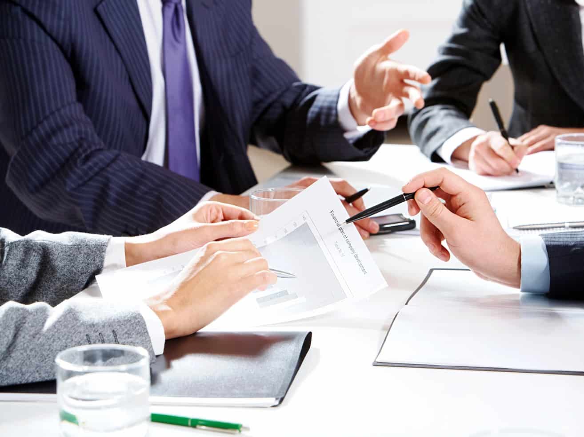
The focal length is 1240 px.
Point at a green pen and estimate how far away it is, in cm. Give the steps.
Location: (179, 422)
Opposite edges: (60, 414), (248, 427)
Apparent size = sqrt((248 - 60)^2 + (427 - 414)^2) = 188 px
Actual size ≈ 15.5 cm
Distance from the camera = focal length * actual size / apparent size = 1240 * 15.5 / 188 = 102.2 cm
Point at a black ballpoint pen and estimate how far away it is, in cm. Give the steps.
Location: (384, 206)
Opposite edges: (341, 224), (438, 186)
Apparent size = sqrt((438 - 341)^2 + (224 - 186)^2) = 104 px
Actual size ≈ 10.8 cm
Distance from the camera = focal length * actual size / apparent size = 1240 * 10.8 / 104 = 128.8 cm
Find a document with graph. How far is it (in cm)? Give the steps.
Location: (285, 250)
Opposite edges: (102, 295), (366, 248)
Apparent size = sqrt((366 - 102)^2 + (295 - 248)^2) = 268 px
Actual size ≈ 27.1 cm
Distance from the camera = focal length * actual size / apparent size = 1240 * 27.1 / 268 = 125.4 cm
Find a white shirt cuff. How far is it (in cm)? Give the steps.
Location: (348, 116)
Opposite edges: (342, 86), (354, 139)
Apparent size = sqrt((354 - 342)^2 + (139 - 86)^2) = 54 px
Actual size ≈ 8.3 cm
Distance from the camera = focal length * actual size / apparent size = 1240 * 8.3 / 54 = 190.6 cm
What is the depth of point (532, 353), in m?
1.13
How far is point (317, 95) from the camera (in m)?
1.94
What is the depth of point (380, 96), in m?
1.84
